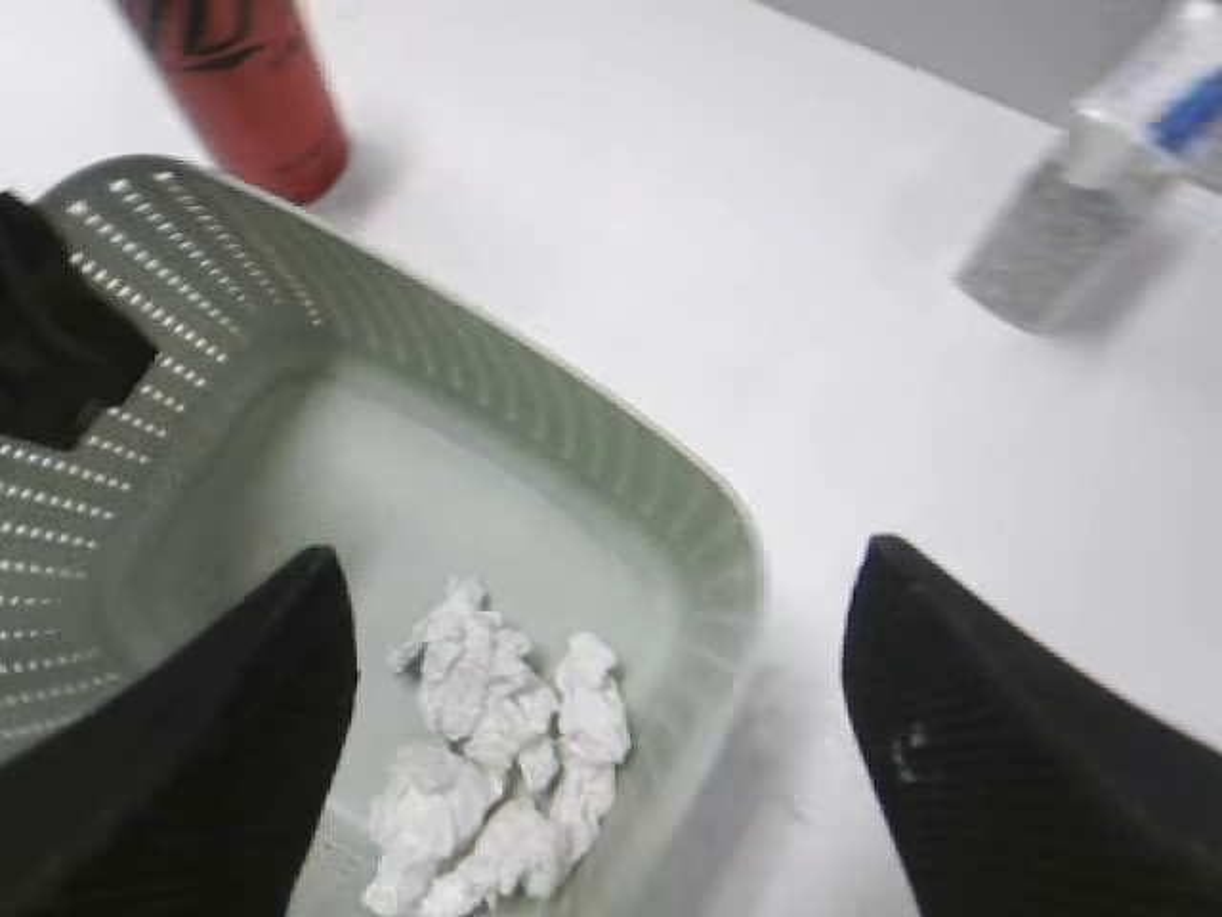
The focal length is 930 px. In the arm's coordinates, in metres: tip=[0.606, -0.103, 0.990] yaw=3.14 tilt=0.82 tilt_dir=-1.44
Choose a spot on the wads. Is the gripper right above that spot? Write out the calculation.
Wads: at (501, 755)
Spot straight below the gripper: (678, 723)
Gap right in the image ≈ -0.057 m
Gap up in the image ≈ -0.007 m
Image right, in the arm's axes = (cos(yaw), sin(yaw)) = (cos(3.14), sin(3.14)) = (-1.000, 0.002)
Image up, in the arm's axes = (-sin(yaw), cos(yaw)) = (-0.002, -1.000)
Move = gap right * image right + gap up * image up = -0.057 * (-1.000, 0.002) + (-0.007) * (-0.002, -1.000) = (0.057, 0.007) m
New position = tip + move = (0.606, -0.103) + (0.057, 0.007) = (0.663, -0.096) m
Length of the move = sqrt(0.057^2 + 0.007^2) = 0.057 m
Lined up (within 0.02 m)? 0.057 >= 0.02, so no
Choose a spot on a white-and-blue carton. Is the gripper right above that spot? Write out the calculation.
White-and-blue carton: at (1108, 172)
Spot straight below the gripper: (678, 723)
Gap right in the image ≈ 0.134 m
Gap up in the image ≈ 0.146 m
Image right, in the arm's axes = (cos(yaw), sin(yaw)) = (cos(3.14), sin(3.14)) = (-1.000, 0.002)
Image up, in the arm's axes = (-sin(yaw), cos(yaw)) = (-0.002, -1.000)
Move = gap right * image right + gap up * image up = 0.134 * (-1.000, 0.002) + 0.146 * (-0.002, -1.000) = (-0.134, -0.146) m
New position = tip + move = (0.606, -0.103) + (-0.134, -0.146) = (0.472, -0.249) m
Length of the move = sqrt((-0.134)^2 + (-0.146)^2) = 0.198 m
Lined up (within 0.02 m)? 0.198 >= 0.02, so no
